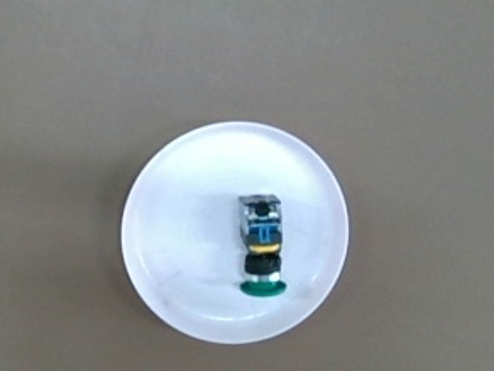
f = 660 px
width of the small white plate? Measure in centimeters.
Approximately 18.8 cm.
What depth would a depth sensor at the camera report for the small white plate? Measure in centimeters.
Approximately 55.2 cm.
